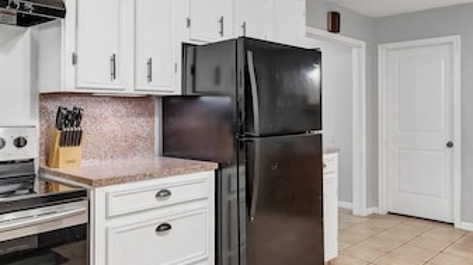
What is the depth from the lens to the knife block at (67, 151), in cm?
230.3
